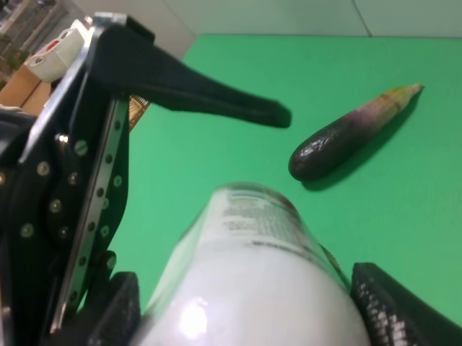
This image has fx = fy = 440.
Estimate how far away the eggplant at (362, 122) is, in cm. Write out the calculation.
Physical span ~ 17.5 cm
Opposite edges: (291, 175), (416, 83)
Span in the image = sqrt((416 - 291)**2 + (175 - 83)**2) = 155 px
Distance = focal length * physical span / span in the image = 440 * 17.5 / 155 = 49.7 cm
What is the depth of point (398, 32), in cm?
56.9
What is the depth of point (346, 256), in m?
0.457
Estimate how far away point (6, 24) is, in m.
3.367
